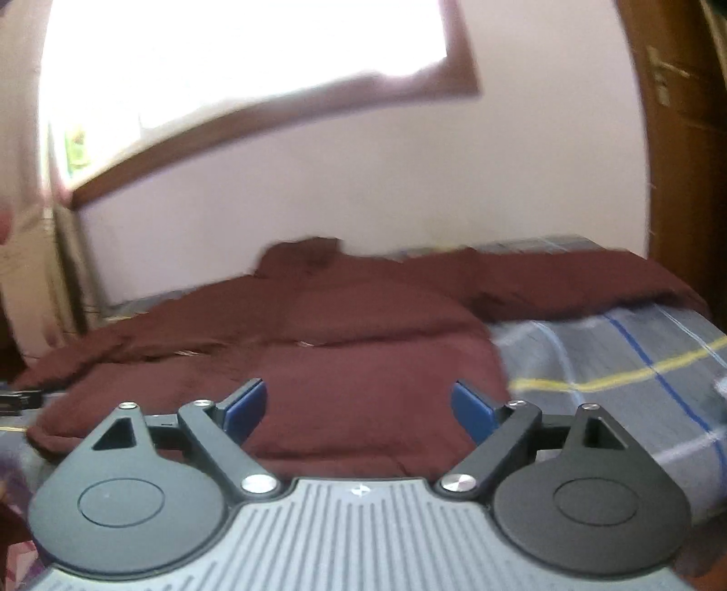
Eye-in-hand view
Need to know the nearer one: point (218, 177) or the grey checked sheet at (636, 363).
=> grey checked sheet at (636, 363)
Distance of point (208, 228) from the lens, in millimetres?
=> 753
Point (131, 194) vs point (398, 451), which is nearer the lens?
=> point (398, 451)
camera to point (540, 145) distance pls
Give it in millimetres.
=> 639
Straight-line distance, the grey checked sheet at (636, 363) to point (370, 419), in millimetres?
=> 303
